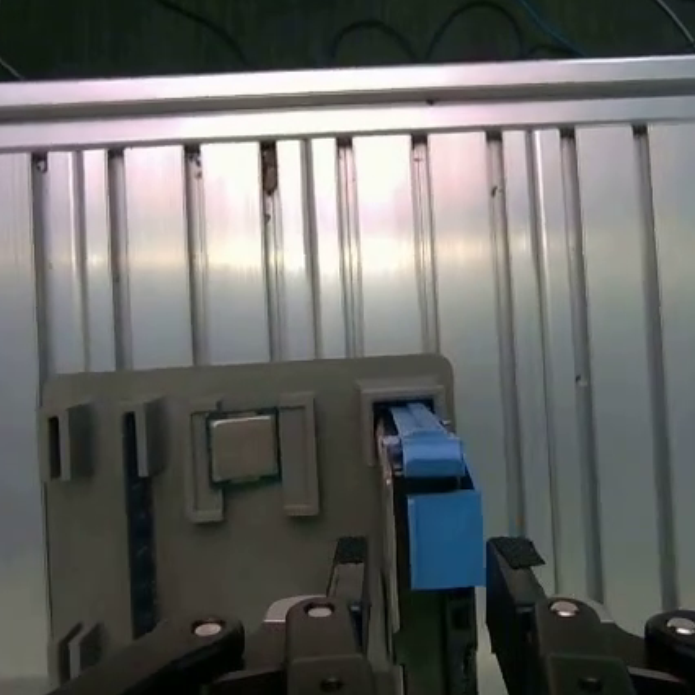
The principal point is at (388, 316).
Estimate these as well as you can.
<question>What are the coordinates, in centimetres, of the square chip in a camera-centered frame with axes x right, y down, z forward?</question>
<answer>(-7.2, 6.4, 31.7)</answer>
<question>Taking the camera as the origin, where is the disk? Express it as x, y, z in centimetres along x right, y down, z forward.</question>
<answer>(1.2, 5.4, 17.8)</answer>
